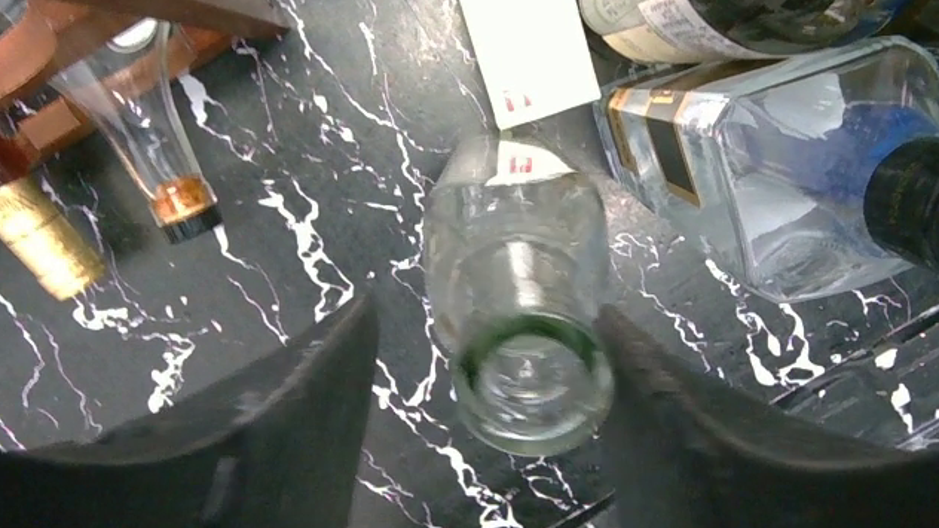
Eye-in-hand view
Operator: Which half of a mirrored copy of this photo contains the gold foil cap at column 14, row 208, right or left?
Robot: right
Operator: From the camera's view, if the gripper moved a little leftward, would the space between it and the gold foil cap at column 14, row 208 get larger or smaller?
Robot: smaller
